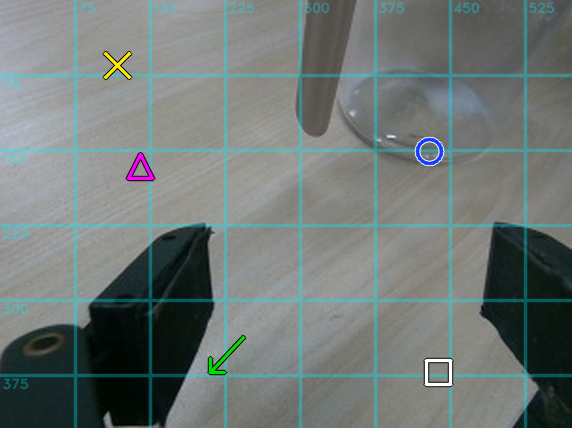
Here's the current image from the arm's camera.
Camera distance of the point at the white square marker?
120 mm
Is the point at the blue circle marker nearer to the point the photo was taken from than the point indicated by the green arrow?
No
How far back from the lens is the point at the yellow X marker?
210 mm
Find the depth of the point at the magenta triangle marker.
168 mm
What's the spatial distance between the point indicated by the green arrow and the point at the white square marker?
68 mm
